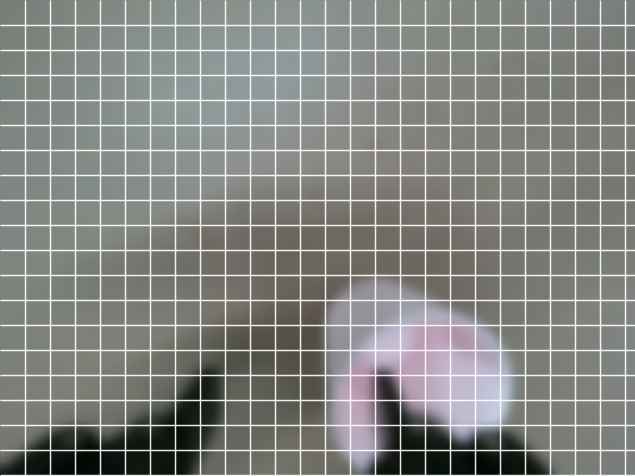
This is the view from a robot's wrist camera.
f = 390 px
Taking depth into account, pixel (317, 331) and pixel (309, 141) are 10.9 centimetres apart.
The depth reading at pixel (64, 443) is 10.1 centimetres.
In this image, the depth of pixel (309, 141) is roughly 20.5 centimetres.
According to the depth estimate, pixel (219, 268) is 21.1 centimetres from the camera.
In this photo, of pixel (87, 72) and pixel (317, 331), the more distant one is pixel (317, 331).
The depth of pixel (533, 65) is 21.6 centimetres.
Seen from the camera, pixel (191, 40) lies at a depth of 18.7 centimetres.
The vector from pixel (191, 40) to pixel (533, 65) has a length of 18.6 centimetres.
